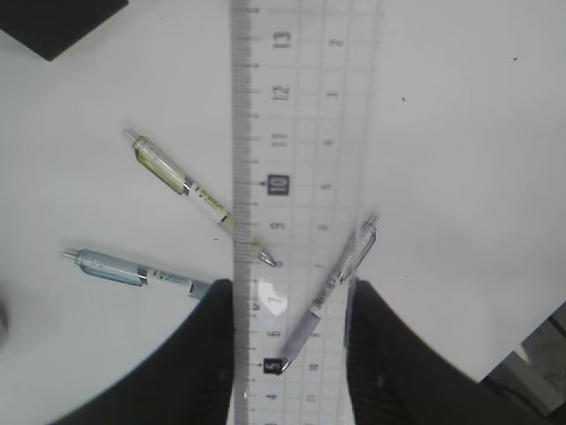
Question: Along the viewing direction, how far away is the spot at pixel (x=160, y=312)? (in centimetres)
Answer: 33.0 cm

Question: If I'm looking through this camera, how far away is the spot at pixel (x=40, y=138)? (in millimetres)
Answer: 310 mm

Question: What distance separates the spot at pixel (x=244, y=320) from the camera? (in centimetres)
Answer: 11.8 cm

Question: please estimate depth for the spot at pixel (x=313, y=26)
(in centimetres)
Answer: 9.3 cm

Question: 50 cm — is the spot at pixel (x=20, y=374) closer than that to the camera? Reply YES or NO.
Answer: YES

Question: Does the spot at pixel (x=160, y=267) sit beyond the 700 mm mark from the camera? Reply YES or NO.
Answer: NO

